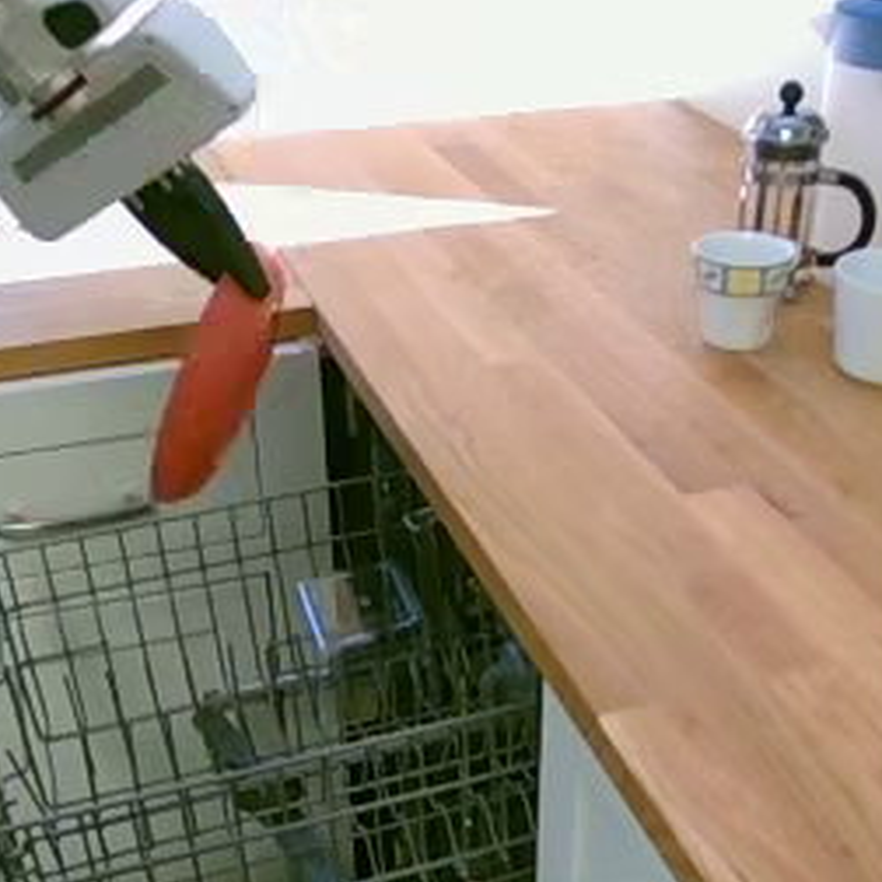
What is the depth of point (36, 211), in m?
0.862
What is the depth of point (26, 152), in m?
0.832
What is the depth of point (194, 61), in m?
0.748
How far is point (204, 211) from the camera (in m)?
0.841
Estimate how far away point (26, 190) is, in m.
0.852
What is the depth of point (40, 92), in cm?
77.8
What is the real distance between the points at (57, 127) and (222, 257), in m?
0.121
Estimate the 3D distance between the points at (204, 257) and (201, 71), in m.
0.135
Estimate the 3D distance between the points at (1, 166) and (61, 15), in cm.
13.8
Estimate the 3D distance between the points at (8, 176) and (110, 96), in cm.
10.6
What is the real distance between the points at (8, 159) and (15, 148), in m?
0.011
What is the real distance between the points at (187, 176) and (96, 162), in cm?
5.4
